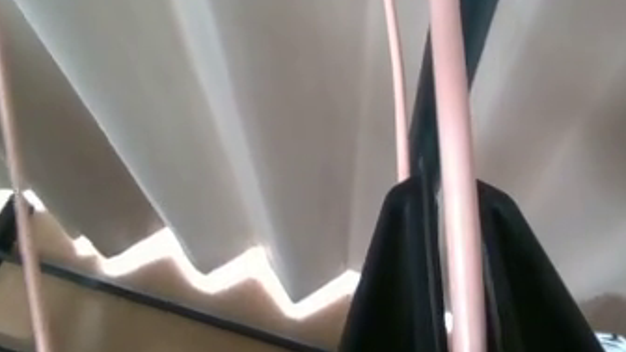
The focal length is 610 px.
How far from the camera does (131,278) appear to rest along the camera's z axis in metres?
1.093

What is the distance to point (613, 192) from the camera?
58.3 centimetres

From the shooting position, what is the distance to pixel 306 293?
3.459ft

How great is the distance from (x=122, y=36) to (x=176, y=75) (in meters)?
0.062

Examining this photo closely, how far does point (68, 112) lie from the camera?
765 mm

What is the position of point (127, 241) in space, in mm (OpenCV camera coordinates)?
(-321, 117, 1105)

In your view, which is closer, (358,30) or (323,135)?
(358,30)

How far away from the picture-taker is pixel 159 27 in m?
0.566

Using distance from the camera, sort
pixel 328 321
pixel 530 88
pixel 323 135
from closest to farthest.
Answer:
pixel 530 88 → pixel 323 135 → pixel 328 321

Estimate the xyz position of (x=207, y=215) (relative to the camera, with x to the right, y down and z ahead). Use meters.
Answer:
(-0.157, 0.061, 0.950)

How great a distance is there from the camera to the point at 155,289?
42.68 inches

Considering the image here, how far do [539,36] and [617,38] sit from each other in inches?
2.20

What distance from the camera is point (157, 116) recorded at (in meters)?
0.721

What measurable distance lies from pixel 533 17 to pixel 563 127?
0.139 m

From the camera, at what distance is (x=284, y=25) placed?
53.5 cm

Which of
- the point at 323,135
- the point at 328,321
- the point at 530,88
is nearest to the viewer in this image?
the point at 530,88

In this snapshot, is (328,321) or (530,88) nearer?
(530,88)

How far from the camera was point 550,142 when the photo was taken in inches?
21.63

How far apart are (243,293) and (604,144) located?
71.6cm

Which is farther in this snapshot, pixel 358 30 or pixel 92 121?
pixel 92 121

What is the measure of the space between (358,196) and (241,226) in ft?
0.889

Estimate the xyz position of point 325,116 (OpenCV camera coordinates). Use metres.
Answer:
(0.015, -0.063, 0.655)

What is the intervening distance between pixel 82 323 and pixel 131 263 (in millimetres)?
125
